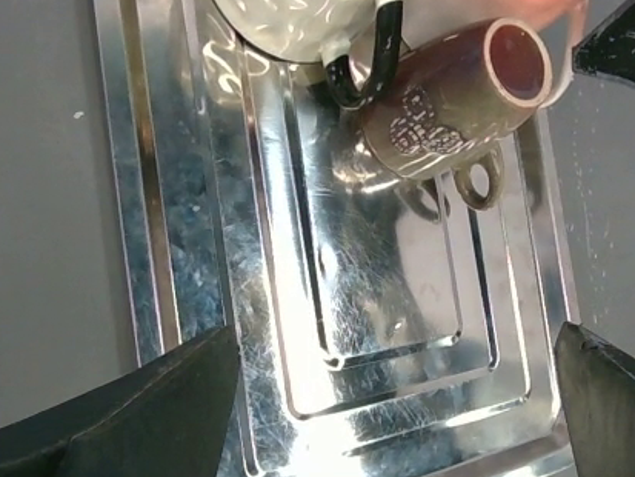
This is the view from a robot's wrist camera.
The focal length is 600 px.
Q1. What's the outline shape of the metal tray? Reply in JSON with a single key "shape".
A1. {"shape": "rectangular"}

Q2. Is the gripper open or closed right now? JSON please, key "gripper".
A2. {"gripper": "open"}

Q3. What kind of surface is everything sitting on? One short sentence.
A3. The mugs are on a shiny, scratched metal tray that sits on a plain grey surface.

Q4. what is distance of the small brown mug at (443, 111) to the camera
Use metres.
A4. 0.275

